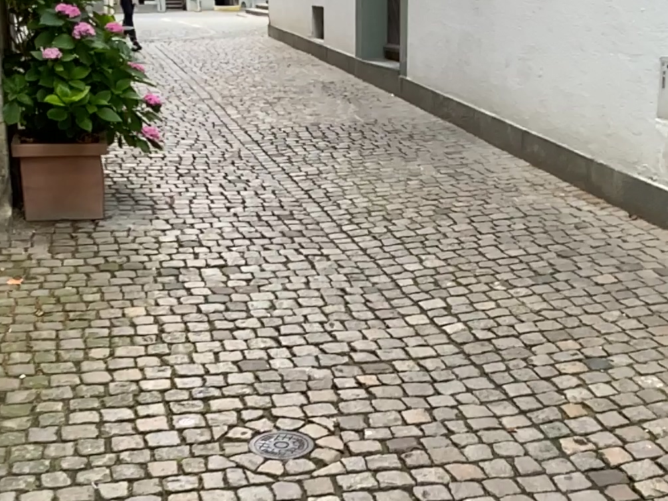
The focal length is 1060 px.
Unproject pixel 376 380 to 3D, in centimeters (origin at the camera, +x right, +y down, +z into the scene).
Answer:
(14, 44, 355)

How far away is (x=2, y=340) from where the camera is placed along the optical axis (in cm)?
379

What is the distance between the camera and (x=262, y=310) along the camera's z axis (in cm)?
416

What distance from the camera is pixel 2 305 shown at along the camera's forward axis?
4.15 m

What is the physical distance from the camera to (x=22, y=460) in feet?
9.62

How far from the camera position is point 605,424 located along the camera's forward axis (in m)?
3.21

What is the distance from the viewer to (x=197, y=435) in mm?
3124

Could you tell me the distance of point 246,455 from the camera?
119 inches

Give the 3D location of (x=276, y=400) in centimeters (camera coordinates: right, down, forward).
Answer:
(-18, 48, 338)

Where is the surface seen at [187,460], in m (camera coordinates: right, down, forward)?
(-0.41, 0.59, 2.97)

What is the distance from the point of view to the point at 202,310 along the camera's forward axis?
415cm

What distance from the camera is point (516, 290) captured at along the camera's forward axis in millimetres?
4380
